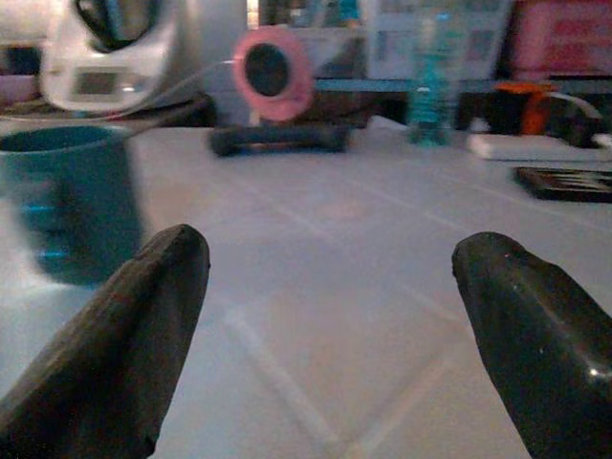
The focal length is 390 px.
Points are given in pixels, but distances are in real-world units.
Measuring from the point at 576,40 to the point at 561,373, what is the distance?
64.1cm

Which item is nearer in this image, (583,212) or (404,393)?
(404,393)

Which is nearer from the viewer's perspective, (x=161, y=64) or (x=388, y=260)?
(x=388, y=260)

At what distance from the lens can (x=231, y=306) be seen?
0.217 m

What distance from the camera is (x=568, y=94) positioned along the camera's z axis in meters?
0.500

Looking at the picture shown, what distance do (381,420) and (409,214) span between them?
0.668ft

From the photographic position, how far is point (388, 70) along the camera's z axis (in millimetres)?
589

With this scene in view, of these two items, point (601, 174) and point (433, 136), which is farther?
point (433, 136)

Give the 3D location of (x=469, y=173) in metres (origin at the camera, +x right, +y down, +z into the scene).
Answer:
(0.179, -0.054, 0.423)

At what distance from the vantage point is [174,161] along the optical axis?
0.494 m

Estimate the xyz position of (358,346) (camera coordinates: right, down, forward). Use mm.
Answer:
(26, 59, 187)

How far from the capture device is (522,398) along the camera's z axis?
0.235 feet

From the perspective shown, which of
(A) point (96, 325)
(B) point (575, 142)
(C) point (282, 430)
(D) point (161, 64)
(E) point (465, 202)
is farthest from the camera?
(D) point (161, 64)

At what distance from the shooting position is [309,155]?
499mm

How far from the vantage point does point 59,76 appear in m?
0.723

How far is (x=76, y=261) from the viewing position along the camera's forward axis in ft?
0.679

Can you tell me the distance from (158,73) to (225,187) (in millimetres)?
433

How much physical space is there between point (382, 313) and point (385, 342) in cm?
2.3

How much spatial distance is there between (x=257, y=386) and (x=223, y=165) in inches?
13.60

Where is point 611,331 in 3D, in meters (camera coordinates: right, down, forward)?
(0.048, 0.017, 0.061)

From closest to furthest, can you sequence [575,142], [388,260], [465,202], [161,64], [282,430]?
1. [282,430]
2. [388,260]
3. [465,202]
4. [575,142]
5. [161,64]

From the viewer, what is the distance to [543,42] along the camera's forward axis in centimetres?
54.6

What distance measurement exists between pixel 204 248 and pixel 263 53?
531 mm
